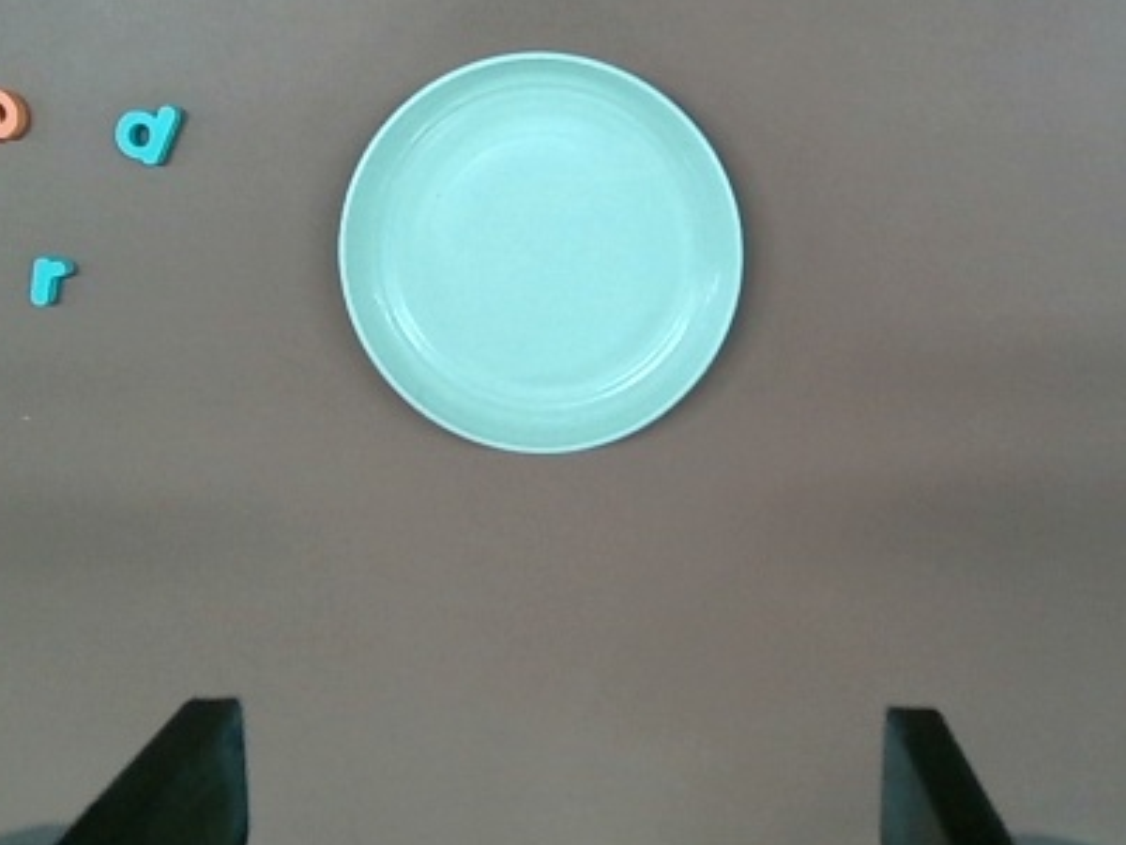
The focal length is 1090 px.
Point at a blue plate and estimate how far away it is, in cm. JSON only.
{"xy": [541, 252], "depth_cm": 55.9}
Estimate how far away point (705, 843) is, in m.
0.626
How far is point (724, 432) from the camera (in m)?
0.582
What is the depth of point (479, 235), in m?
0.556
